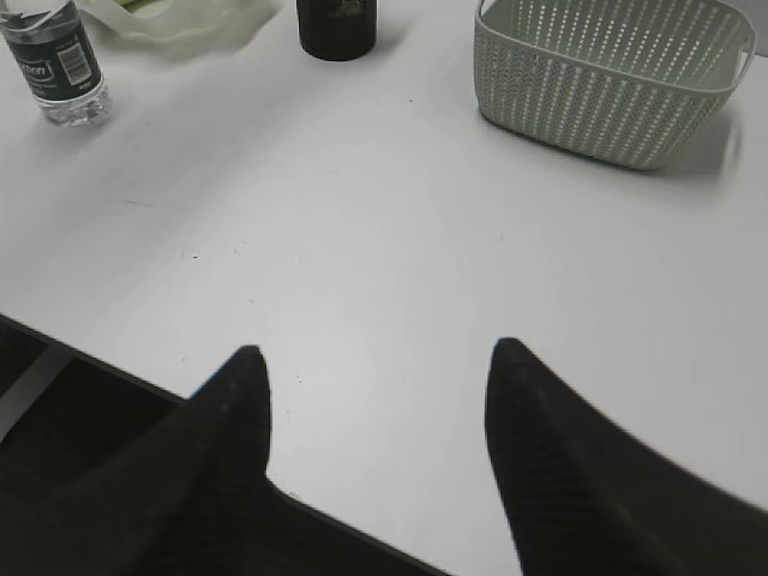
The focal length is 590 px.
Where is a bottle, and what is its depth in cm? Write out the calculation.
Pixel: (54, 66)
Edge pixels: (22, 71), (90, 45)
Apparent size = √((90 − 22)² + (71 − 45)²) = 73 px
Actual size ≈ 5.6 cm
Distance from the camera = focal length × actual size / apparent size = 590 × 5.6 / 73 = 45.3 cm
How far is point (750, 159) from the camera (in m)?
0.498
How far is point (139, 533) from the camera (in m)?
0.062
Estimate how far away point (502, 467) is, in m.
0.111
